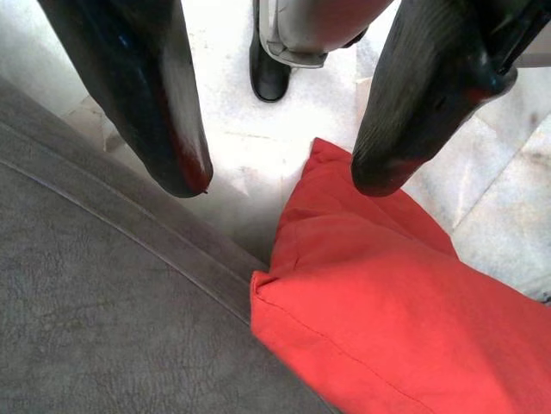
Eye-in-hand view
further back: the pillow at (387, 311) or point (485, 304): point (485, 304)
line length point (493, 205) to the pillow at (387, 311) (cm): 67.6
point (508, 109) depth value (cm): 68.5
point (148, 310) depth from viewpoint (cm): 23.2
depth to point (38, 153) (cm): 26.6
point (49, 56) z-depth (cm): 58.7
closest between point (493, 205) and point (105, 90): point (105, 90)
